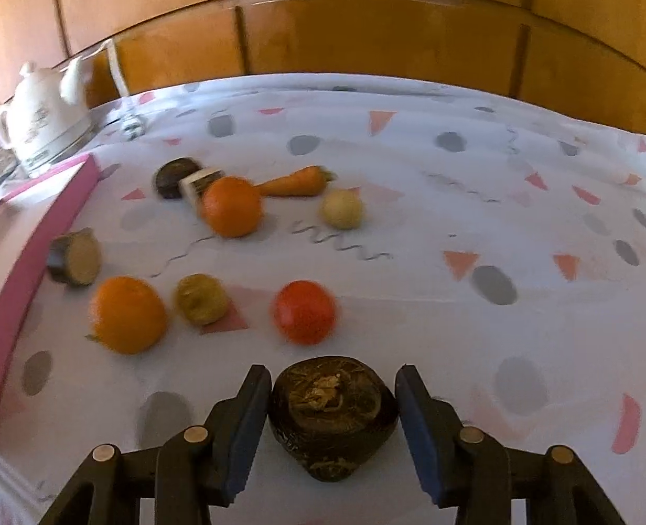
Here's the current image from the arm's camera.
(1) checking depth order, the spot at <361, 447> or the spot at <167, 119> nearer the camera? Tell me briefly.
Solution: the spot at <361, 447>
(2) checking depth order, the spot at <449, 152> or the spot at <359, 193> nearer the camera? Tell me briefly.
Solution: the spot at <359, 193>
(3) checking depth order, the spot at <313, 271> or the spot at <218, 65> nearer the camera? Tell me briefly.
Solution: the spot at <313, 271>
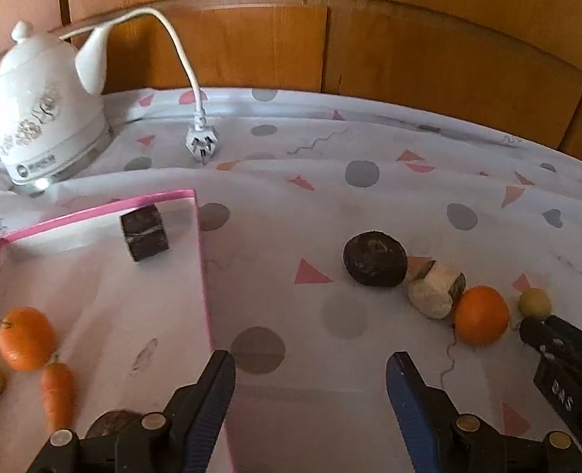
(4) checking depth order, the spot at <327, 464> or the spot at <472, 360> nearer the camera? Tell me briefly.
Solution: the spot at <327, 464>
(5) checking depth order, the spot at <532, 425> or the spot at <179, 161> nearer the camera? Tell me briefly.
Solution: the spot at <532, 425>
(6) checking depth order, the spot at <91, 389> or the spot at <126, 26> nearer the camera? Tell me briefly.
Solution: the spot at <91, 389>
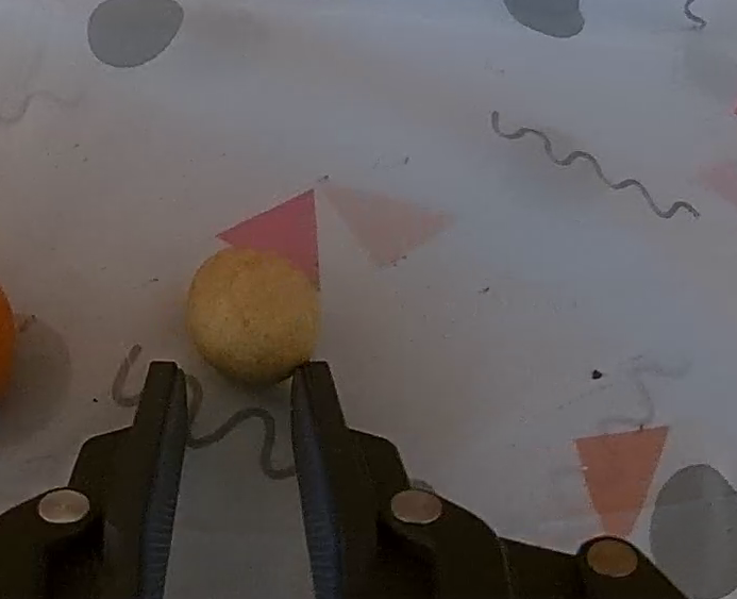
(7) checking depth order, the spot at <3, 313> or the spot at <218, 78> nearer the camera? Tell me briefly.
Solution: the spot at <3, 313>
(8) checking depth order, the spot at <80, 178> or the spot at <667, 596> nearer the camera? Tell me briefly.
Solution: the spot at <667, 596>
(9) checking depth order, the spot at <447, 481> or the spot at <169, 228> nearer the camera? Tell me briefly.
Solution: the spot at <447, 481>
